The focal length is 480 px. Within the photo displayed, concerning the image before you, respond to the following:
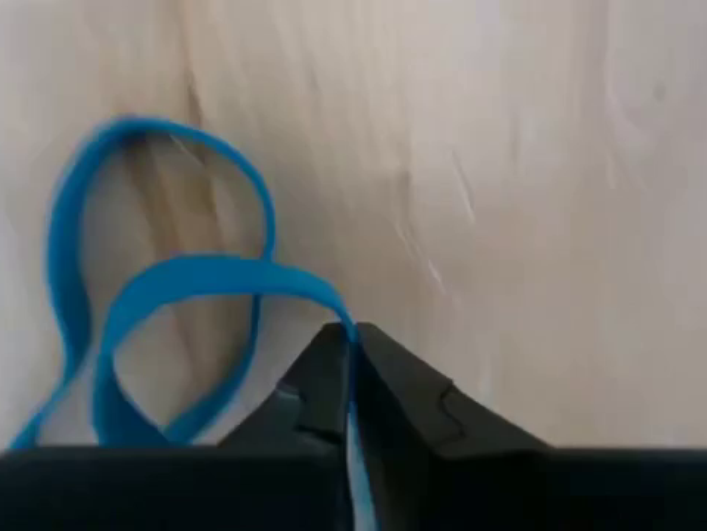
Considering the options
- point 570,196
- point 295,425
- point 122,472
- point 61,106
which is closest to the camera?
point 122,472

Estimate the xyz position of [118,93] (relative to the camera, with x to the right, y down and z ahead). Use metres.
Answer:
(-0.052, -0.038, 0.102)

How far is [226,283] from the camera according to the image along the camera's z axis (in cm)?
10.9

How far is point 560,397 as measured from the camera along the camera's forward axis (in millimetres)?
138

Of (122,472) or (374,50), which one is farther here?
(374,50)

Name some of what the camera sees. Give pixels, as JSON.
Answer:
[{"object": "thin blue rubber band", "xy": [158, 319]}]

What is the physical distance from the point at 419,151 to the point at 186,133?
0.053 m

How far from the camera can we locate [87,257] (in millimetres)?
110

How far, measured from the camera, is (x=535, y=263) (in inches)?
4.95

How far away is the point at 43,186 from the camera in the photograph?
0.342 ft

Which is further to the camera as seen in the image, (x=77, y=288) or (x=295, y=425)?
(x=77, y=288)

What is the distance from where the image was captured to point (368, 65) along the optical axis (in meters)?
0.108

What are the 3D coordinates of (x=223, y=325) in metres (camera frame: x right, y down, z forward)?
(-0.033, 0.015, 0.120)

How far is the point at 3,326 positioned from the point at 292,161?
83mm

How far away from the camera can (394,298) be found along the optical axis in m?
0.123

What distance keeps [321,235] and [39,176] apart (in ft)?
0.219

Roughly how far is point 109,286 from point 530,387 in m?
0.114

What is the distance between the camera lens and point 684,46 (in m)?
0.116
